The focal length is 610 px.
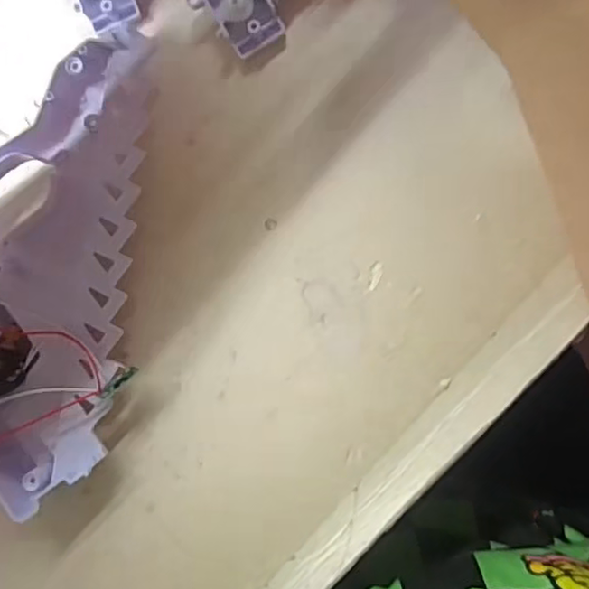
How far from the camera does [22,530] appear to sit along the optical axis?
0.277 m

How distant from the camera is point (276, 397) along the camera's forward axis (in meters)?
0.262

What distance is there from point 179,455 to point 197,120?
143mm

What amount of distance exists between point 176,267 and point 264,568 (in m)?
0.134

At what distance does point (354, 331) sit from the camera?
0.844 ft

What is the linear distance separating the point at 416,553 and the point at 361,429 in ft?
0.343

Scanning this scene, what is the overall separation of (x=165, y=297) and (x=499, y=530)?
0.213m

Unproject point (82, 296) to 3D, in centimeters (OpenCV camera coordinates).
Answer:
(-8.9, 0.0, 25.1)

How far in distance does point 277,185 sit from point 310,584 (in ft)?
0.552

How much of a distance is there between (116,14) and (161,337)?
140 mm

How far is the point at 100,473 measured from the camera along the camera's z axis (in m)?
0.269

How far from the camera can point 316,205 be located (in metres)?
0.256

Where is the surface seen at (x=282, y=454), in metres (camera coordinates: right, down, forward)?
(-0.006, 0.067, 0.264)

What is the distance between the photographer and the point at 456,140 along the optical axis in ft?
0.811

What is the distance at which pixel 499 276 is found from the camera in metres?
0.253

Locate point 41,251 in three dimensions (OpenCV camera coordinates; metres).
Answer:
(-0.108, -0.019, 0.252)

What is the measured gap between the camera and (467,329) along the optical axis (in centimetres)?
25.5

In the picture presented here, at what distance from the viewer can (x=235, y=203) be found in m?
0.258
